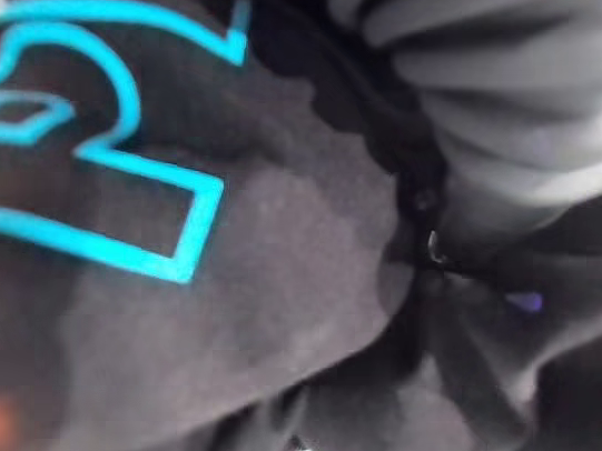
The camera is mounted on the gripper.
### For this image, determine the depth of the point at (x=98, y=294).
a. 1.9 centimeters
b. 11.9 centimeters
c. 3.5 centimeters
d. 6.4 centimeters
d. 6.4 centimeters

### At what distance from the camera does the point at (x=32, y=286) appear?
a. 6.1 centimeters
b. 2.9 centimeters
a. 6.1 centimeters

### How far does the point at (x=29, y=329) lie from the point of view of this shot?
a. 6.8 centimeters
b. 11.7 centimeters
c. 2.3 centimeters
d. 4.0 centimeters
a. 6.8 centimeters

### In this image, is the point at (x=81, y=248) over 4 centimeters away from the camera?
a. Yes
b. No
a. Yes

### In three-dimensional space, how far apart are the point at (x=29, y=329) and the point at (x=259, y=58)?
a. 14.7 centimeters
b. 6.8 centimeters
b. 6.8 centimeters

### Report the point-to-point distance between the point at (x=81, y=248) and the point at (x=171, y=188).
1.7 centimeters

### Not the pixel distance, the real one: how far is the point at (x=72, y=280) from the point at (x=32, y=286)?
0.6 centimeters

